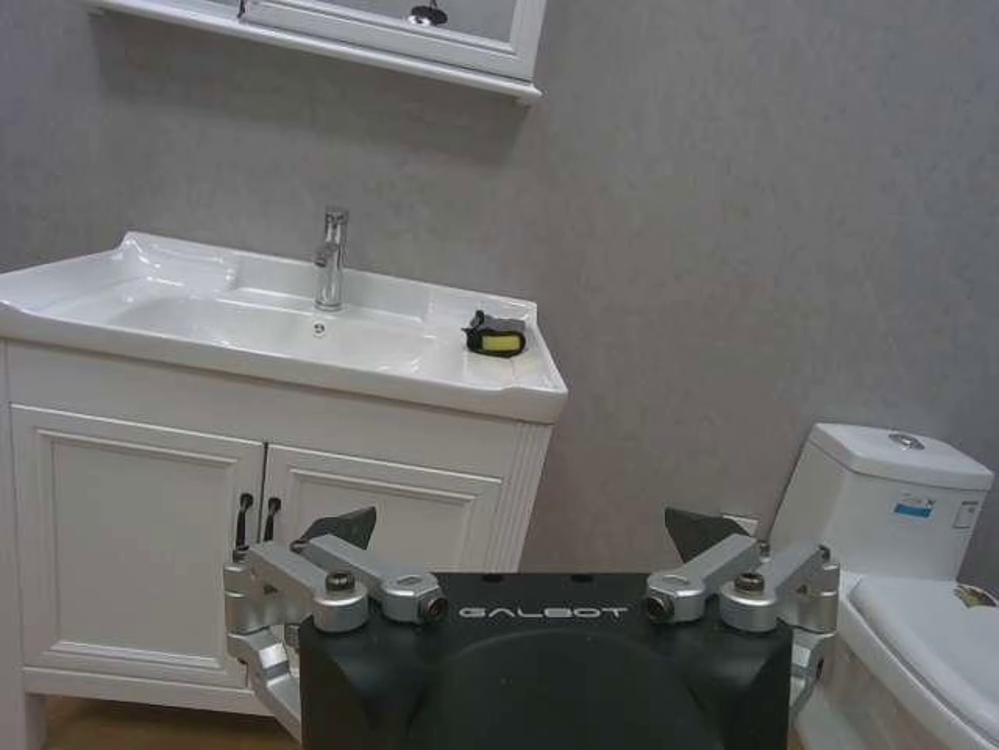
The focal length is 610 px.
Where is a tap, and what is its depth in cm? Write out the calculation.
Location: (328, 258)
Opposite edges: (325, 310), (333, 209)
Span in the image = √((333 - 325)² + (310 - 209)²) = 101 px
Physical span ≈ 19.2 cm
Distance = focal length × physical span / span in the image = 610 × 19.2 / 101 = 116.0 cm
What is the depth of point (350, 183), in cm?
117.5
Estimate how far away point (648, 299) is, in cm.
128.1
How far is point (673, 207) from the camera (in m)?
1.224
